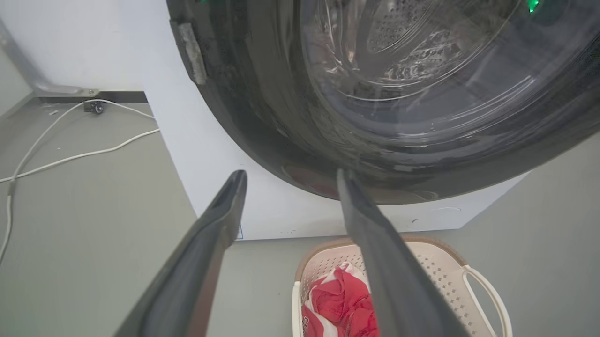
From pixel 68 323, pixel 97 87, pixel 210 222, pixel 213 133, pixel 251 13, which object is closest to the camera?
pixel 210 222

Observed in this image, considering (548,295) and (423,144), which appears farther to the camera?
(548,295)

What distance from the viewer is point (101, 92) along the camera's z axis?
2.783 feet

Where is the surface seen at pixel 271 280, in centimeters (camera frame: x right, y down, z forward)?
(-6.0, 25.4, 48.4)

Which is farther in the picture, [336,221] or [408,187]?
[336,221]

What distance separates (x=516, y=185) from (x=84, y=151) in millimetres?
1393

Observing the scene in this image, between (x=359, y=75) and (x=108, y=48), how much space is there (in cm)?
89.2

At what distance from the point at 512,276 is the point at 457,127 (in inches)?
18.67

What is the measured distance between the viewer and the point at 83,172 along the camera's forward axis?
2.147 feet

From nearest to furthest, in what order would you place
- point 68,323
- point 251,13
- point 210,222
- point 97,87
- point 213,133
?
point 210,222 → point 251,13 → point 213,133 → point 68,323 → point 97,87

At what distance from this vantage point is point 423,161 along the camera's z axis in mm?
323

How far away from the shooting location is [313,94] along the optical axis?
0.834 feet

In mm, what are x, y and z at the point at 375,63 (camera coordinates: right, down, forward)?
(95, -121, 284)

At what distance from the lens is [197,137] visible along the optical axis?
0.939 feet

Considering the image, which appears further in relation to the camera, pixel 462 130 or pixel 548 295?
pixel 548 295

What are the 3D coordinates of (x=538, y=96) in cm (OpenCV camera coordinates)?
(29.3, -7.9, 26.6)

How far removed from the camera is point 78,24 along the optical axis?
0.67 meters

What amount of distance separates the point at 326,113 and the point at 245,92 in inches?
3.88

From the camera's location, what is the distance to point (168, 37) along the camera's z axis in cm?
20.0

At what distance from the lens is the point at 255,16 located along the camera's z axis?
0.18m

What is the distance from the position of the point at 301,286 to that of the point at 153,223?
42.0 centimetres

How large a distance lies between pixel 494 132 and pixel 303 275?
1.138ft

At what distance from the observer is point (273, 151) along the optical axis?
0.884 ft
